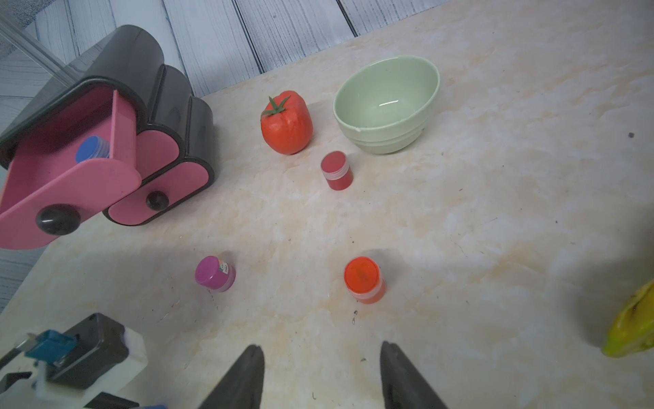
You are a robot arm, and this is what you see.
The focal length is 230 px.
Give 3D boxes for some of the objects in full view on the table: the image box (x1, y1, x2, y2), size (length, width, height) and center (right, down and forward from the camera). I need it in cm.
orange jar: [344, 257, 386, 304], [3.1, 3.0, 3.3], [3.5, 6.5, 20.2] cm
purple jar: [195, 256, 236, 292], [3.0, 2.6, 3.4], [-12.7, 7.7, 26.1] cm
red jar: [321, 151, 353, 191], [3.1, 2.7, 3.3], [1.3, -3.4, 27.7] cm

